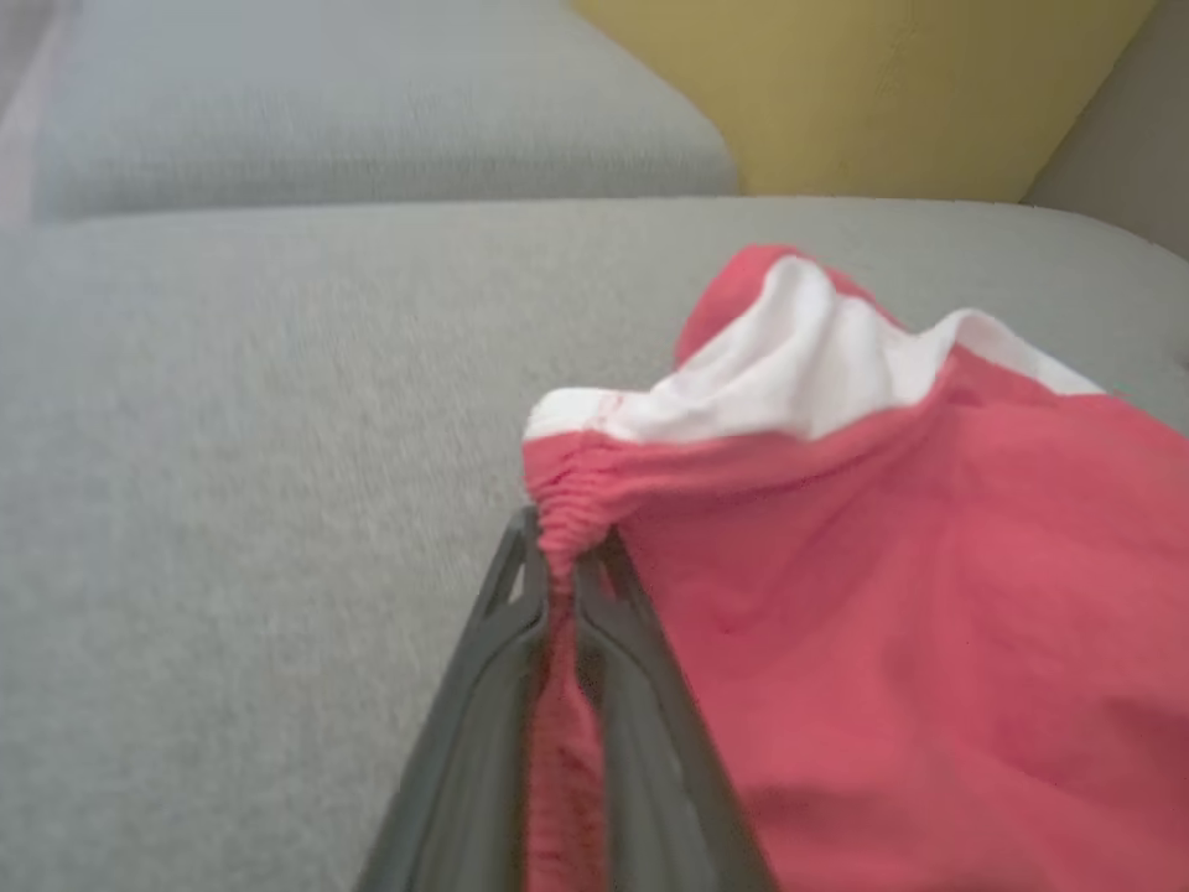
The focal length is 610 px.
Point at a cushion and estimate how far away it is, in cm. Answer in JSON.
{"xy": [237, 103], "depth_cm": 39.9}
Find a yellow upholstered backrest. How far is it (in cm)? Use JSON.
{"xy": [875, 97], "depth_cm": 49.2}
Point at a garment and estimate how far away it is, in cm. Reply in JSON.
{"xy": [1007, 611], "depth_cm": 12.1}
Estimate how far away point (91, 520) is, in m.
0.146
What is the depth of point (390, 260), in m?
0.247
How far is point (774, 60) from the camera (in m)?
0.545
